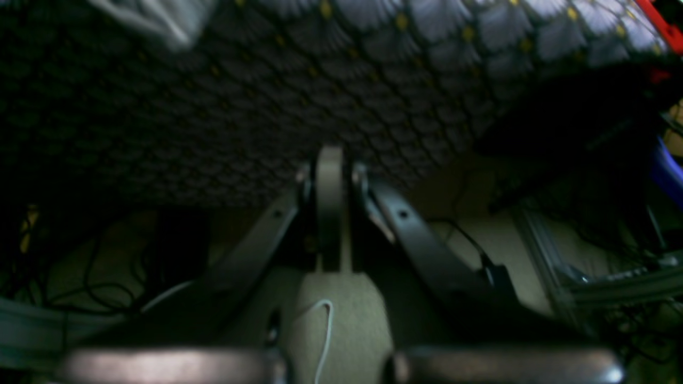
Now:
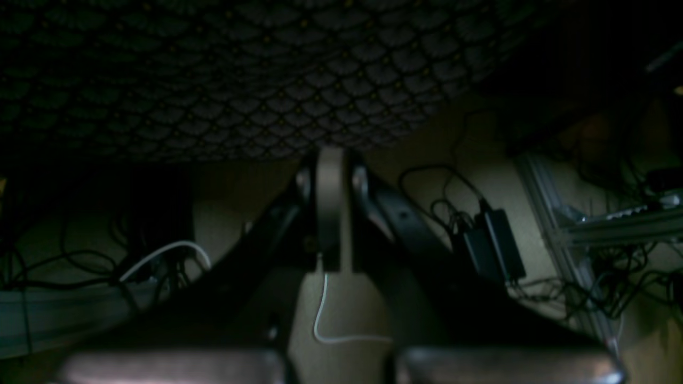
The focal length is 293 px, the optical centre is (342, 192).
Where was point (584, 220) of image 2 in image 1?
[585, 279]
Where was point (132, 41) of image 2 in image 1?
[206, 122]
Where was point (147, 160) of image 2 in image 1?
[185, 203]
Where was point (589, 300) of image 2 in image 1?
hidden
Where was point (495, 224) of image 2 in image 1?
[497, 280]
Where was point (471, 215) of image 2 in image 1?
[473, 269]
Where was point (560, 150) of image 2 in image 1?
[557, 210]
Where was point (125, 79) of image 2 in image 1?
[188, 142]
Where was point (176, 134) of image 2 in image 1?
[214, 183]
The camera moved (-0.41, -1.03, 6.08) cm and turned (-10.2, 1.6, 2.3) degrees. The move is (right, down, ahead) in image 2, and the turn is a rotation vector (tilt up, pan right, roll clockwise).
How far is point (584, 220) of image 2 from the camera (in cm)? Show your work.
Match in image 1: (585, 279)
Lens distortion: small
With the camera's turn undone = (585, 279) rotated by (10.2, -1.6, -2.3) degrees = (566, 214)
Disparity in x = 566 - 584 = -18 px
Pixels from centre = 566 - 342 = 224 px
Depth = (focal length * move right - pixels from centre * move ahead) / disparity = (293 * (-0.41) - 224 * 6.08) / (-18) = (-120.13 - 1361.92) / (-18) = -1482.05 / (-18) = 82.3 cm
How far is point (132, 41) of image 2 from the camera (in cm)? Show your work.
Match in image 1: (206, 122)
Lens distortion: small
With the camera's turn undone = (206, 122) rotated by (10.2, -1.6, -2.3) degrees = (183, 69)
Disparity in x = 183 - 132 = 51 px
Pixels from centre = 183 - 342 = -159 px
Depth = (focal length * move right - pixels from centre * move ahead) / disparity = (293 * (-0.41) - (-159) * 6.08) / 51 = (-120.13 - (-966.72)) / 51 = 846.59 / 51 = 16.6 cm
